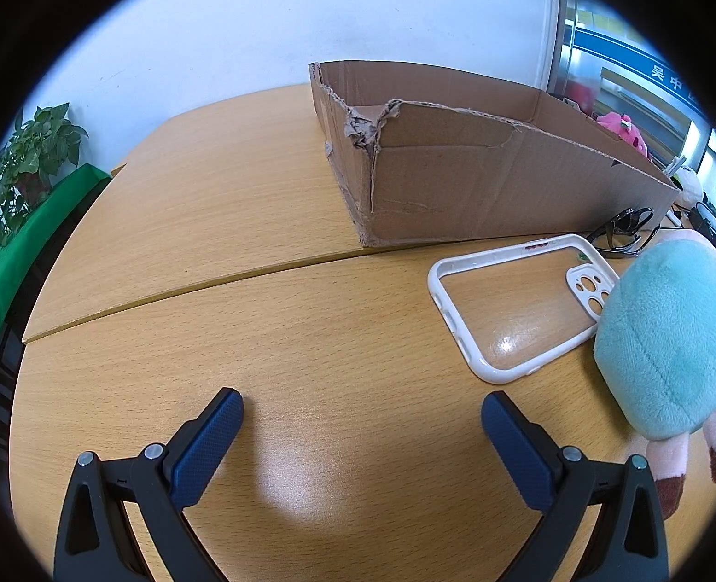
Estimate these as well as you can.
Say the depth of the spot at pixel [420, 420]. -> Depth: 100 mm.
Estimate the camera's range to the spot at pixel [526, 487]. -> Its depth is about 58 mm.
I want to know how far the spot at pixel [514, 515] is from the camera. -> The camera is 71 mm from the spot at pixel [514, 515].
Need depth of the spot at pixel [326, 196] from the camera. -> About 191 mm from the camera.
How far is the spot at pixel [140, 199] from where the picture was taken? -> The depth is 220 mm.
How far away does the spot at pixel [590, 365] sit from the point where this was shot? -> Estimated at 109 mm.
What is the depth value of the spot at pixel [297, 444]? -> Estimated at 94 mm.
